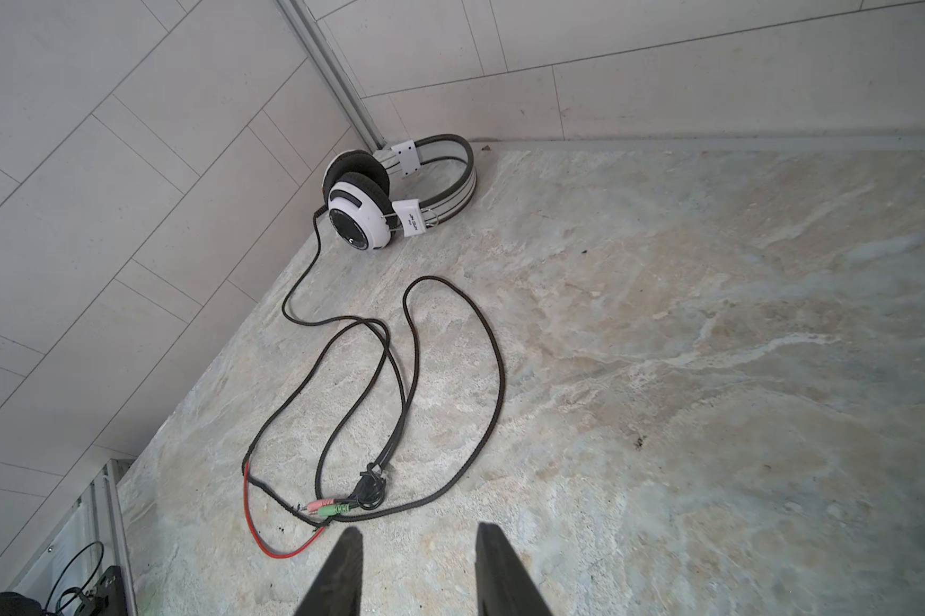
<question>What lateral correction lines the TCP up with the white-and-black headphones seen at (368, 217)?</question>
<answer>left: 2.4 inches</answer>
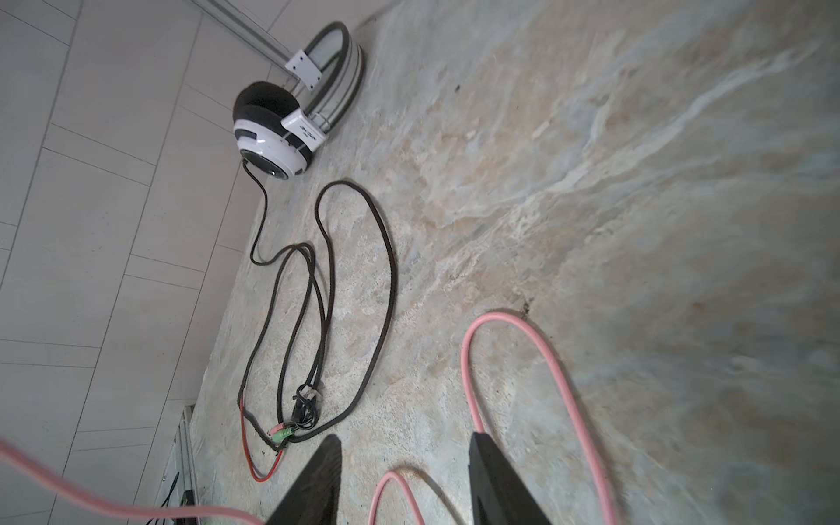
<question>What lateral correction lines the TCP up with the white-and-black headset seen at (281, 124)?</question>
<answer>left: 6.1 inches</answer>
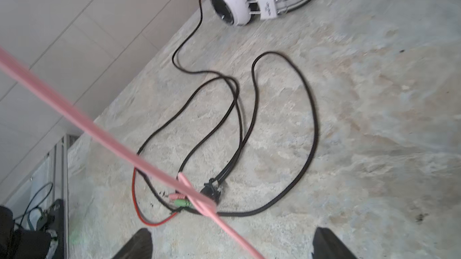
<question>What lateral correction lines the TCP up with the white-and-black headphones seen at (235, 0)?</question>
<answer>right: 0.4 inches</answer>
